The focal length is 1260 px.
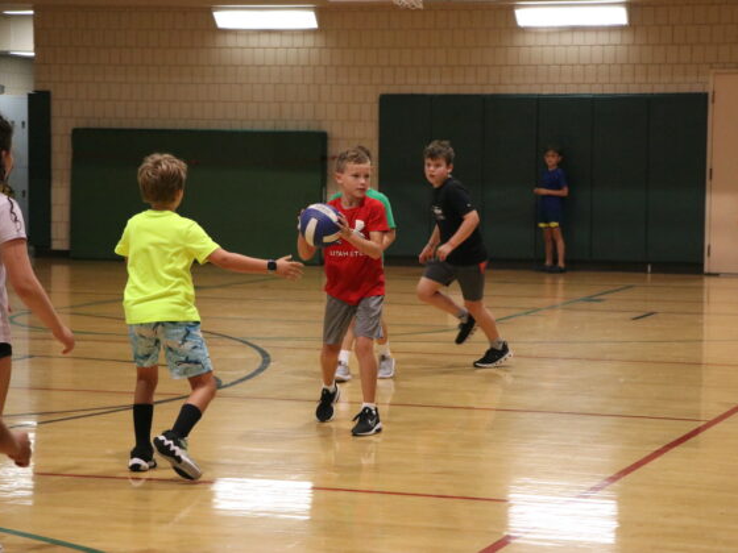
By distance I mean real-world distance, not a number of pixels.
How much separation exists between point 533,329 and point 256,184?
27.2 ft

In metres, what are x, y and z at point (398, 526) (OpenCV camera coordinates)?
(0.12, 0.97, 4.91)

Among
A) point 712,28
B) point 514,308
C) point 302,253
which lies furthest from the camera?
point 712,28

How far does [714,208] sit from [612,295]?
367cm

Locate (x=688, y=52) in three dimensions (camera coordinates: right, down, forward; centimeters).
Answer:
(438, -308, 1722)

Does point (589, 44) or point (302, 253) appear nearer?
point (302, 253)

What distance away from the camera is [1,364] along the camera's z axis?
4.43 metres

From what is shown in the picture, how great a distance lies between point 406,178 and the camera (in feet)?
60.2

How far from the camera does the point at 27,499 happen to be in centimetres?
529

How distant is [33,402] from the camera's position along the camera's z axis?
7543 mm

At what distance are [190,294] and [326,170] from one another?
13.0m

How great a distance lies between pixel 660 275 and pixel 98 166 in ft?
27.9

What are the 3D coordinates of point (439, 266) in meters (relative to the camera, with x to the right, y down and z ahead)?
(0.52, -0.07, 9.27)

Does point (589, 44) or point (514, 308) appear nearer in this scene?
point (514, 308)

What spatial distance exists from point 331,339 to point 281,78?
12320mm

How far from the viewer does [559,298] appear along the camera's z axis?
14.1 m

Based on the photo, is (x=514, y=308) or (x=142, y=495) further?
(x=514, y=308)

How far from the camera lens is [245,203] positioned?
18725mm

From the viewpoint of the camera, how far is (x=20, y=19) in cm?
2155

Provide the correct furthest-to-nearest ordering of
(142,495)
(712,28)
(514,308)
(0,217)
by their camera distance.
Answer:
1. (712,28)
2. (514,308)
3. (142,495)
4. (0,217)

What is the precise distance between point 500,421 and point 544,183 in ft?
35.5

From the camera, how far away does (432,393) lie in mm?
8011

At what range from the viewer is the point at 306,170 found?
1851 centimetres
